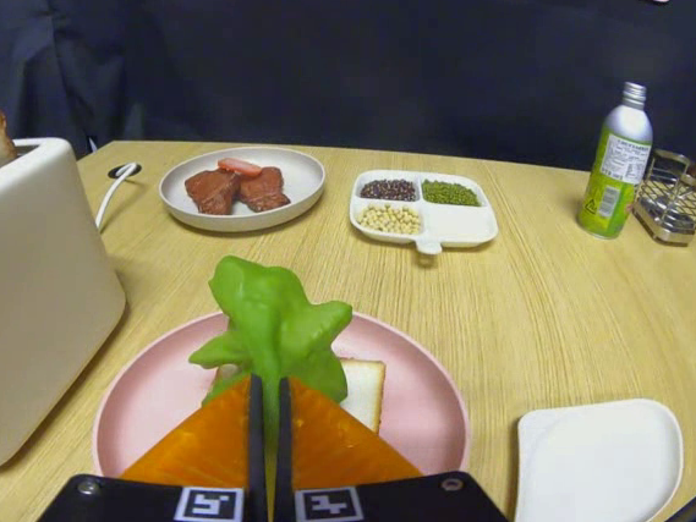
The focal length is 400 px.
In this image, the depth of the pink plate at (427,413) is roughly 8.7 inches.
The leafy greens at (274,325) are at a depth of 6.2 inches.
From the viewpoint of this photo, pixel (363,9) is 22.6 inches away.
In camera coordinates, pixel (409,66) has a depth of 24.9 inches.
Along the camera's viewing axis, pixel (531,44) is 21.6 inches out.
The distance from the camera to pixel (334,283) comes out to 13.9 inches.
Pixel (164,137) is more remote from the camera than pixel (45,243) by 27.2 inches.
